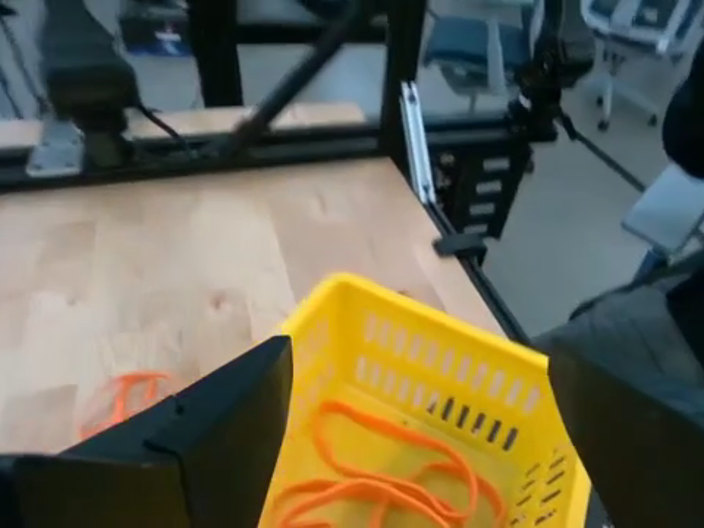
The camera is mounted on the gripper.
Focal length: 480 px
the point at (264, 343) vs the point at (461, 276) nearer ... The point at (264, 343)
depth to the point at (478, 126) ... 72 cm
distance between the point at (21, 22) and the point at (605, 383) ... 111 cm
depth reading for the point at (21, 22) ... 88 cm
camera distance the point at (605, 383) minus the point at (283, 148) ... -56 cm
